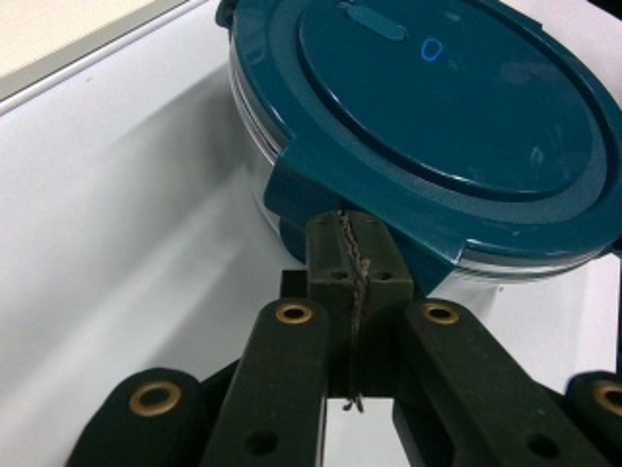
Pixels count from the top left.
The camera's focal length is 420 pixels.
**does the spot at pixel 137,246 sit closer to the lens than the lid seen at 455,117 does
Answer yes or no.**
No

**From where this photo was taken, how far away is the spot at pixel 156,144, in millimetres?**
177

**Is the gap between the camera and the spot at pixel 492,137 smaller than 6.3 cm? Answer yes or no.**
No

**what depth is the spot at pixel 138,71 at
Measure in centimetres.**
19.7

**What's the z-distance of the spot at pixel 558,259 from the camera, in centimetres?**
10.8

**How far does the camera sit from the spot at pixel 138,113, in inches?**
7.2

